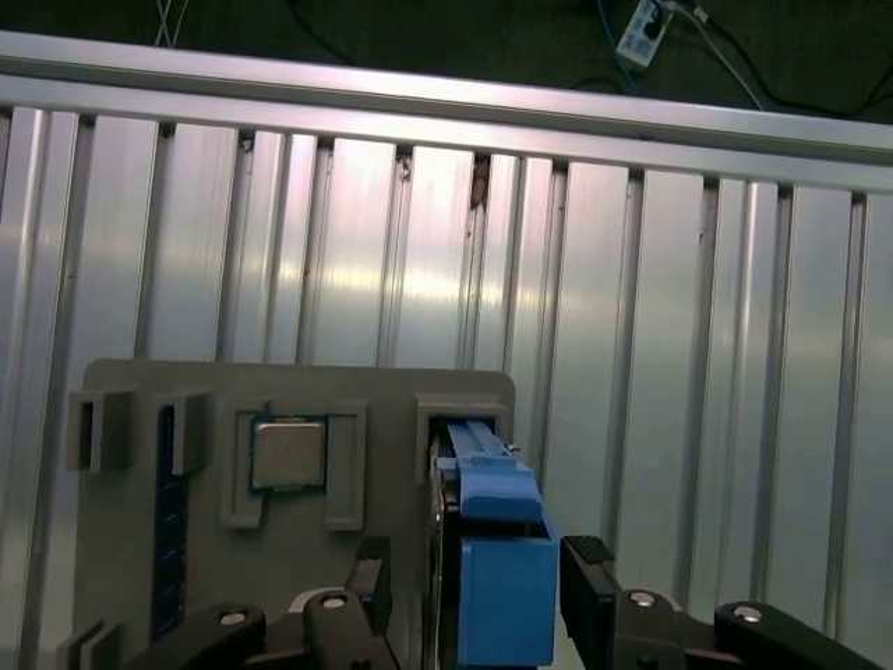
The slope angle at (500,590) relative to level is 2°.
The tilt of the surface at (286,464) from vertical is 78°.
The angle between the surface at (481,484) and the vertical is 21°.
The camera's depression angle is 87°.
